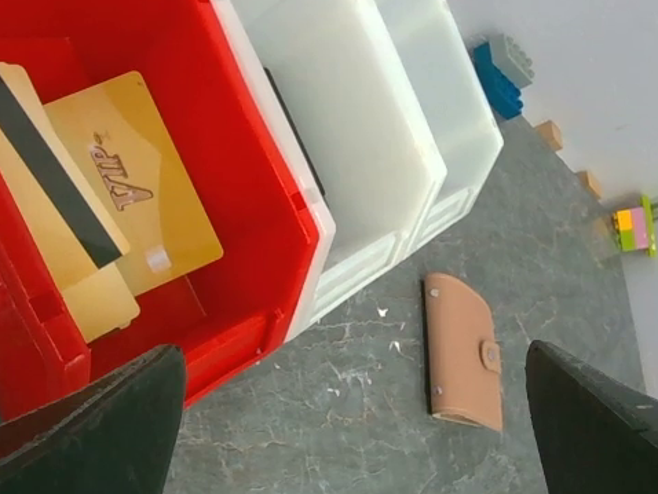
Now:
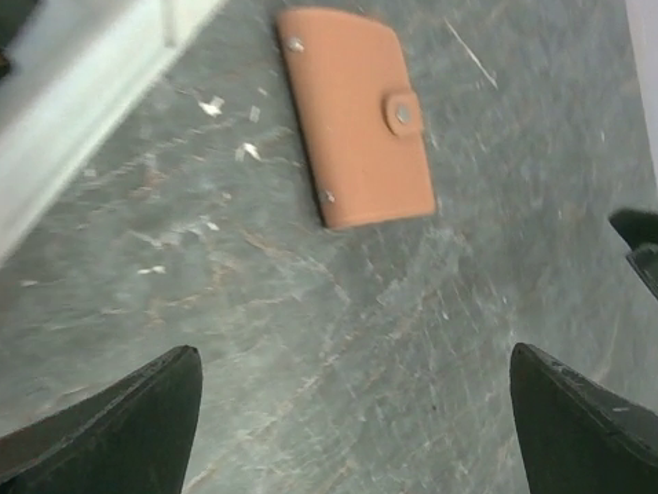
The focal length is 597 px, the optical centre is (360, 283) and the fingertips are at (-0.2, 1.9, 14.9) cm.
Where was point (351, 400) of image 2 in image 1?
out of view
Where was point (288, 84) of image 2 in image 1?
[423, 315]
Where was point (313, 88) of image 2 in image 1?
[440, 320]
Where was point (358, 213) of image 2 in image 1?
[457, 407]
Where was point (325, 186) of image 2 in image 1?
[437, 383]
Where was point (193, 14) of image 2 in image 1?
[402, 253]
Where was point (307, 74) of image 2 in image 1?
[438, 311]
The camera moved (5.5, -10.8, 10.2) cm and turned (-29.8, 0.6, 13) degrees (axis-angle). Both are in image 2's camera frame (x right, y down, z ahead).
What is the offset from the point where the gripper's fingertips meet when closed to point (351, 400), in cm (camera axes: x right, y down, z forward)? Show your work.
Same point in image 1: out of view, so can't triangulate
Depth by eye ≈ 29.8 cm
Right of the camera = (x − centre x) × depth ÷ focal length = (351 − 360) × 29.8 ÷ 597 = -0.4 cm
Down from the camera = (y − centre y) × depth ÷ focal length = (400 − 283) × 29.8 ÷ 597 = 5.8 cm
Offset = (right, down, depth) − fingertips = (-0.4, 5.8, 29.8) − (-0.2, 1.9, 14.9) = (-0.2, 3.9, 14.9) cm
Between the fingers? no
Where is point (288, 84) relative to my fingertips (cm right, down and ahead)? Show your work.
Same point in image 1: (423, 315)
Lens distortion: small
Corrected for the turn = (423, 315) rotated by (29.8, -0.6, -13) degrees = (391, -32)
Disparity in y = -32 − 84 = -116 px
Pixels from centre = -32 − 283 = -315 px
Depth = (focal length × move down − pixels from centre × move ahead) ÷ disparity = (597 × (-10.8) − (-315) × 10.2) ÷ (-116) = (-6447.6 − (-3213)) ÷ (-116) = -3234.6 ÷ (-116) = 27.9 cm
Right of the camera = (x − centre x) × depth ÷ focal length = (288 − 360) × 27.9 ÷ 597 = -3.4 cm
Down from the camera = (y − centre y) × depth ÷ focal length = (84 − 283) × 27.9 ÷ 597 = -9.3 cm
Offset = (right, down, depth) − fingertips = (-3.4, -9.3, 27.9) − (-0.2, 1.9, 14.9) = (-3.2, -11.2, 13.0) cm
Between the fingers? no
